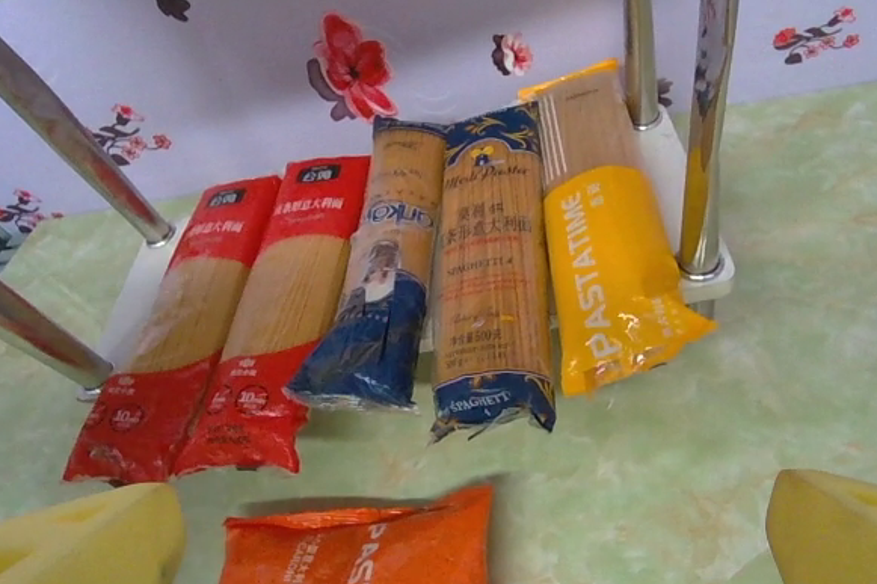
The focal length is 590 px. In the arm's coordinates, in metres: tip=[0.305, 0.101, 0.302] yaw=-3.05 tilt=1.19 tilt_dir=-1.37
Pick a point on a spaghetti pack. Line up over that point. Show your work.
Spaghetti pack: at (142, 414)
Where the gripper would land: below the image
Gap right in the image ≈ -0.278 m
Gap up in the image ≈ 0.160 m
Image right, in the arm's axes = (cos(yaw), sin(yaw)) = (cos(-3.05), sin(-3.05)) = (-0.996, -0.091)
Image up, in the arm's axes = (-sin(yaw), cos(yaw)) = (0.091, -0.996)
Move = gap right × image right + gap up × image up = -0.278 × (-0.996, -0.091) + 0.160 × (0.091, -0.996) = (0.291, -0.134) m
Target = tip + move = (0.305, 0.101) + (0.291, -0.134) = (0.596, -0.033) m
Distance to move = √(0.291² + (-0.134)²) = 0.320 m
Already lined up (within 0.02 m)? 0.320 ≥ 0.02, so no
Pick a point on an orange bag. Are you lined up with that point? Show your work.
Orange bag: at (400, 569)
Where the gripper would land: below the image
Gap right in the image ≈ -0.110 m
Gap up in the image ≈ 0.065 m
Image right, in the arm's axes = (cos(yaw), sin(yaw)) = (cos(-3.05), sin(-3.05)) = (-0.996, -0.091)
Image up, in the arm's axes = (-sin(yaw), cos(yaw)) = (0.091, -0.996)
Move = gap right × image right + gap up × image up = -0.110 × (-0.996, -0.091) + 0.065 × (0.091, -0.996) = (0.115, -0.055) m
Target = tip + move = (0.305, 0.101) + (0.115, -0.055) = (0.420, 0.046) m
Distance to move = √(0.115² + (-0.055)²) = 0.127 m
Lined up (within 0.02 m)? 0.127 ≥ 0.02, so no
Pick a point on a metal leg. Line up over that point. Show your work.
Metal leg: at (3, 313)
Where the gripper would land: below the image
Gap right in the image ≈ -0.360 m
Gap up in the image ≈ 0.214 m
Image right, in the arm's axes = (cos(yaw), sin(yaw)) = (cos(-3.05), sin(-3.05)) = (-0.996, -0.091)
Image up, in the arm's axes = (-sin(yaw), cos(yaw)) = (0.091, -0.996)
Move = gap right × image right + gap up × image up = -0.360 × (-0.996, -0.091) + 0.214 × (0.091, -0.996) = (0.378, -0.180) m
Target = tip + move = (0.305, 0.101) + (0.378, -0.180) = (0.683, -0.079) m
Distance to move = √(0.378² + (-0.180)²) = 0.419 m
Already lined up (within 0.02 m)? 0.419 ≥ 0.02, so no
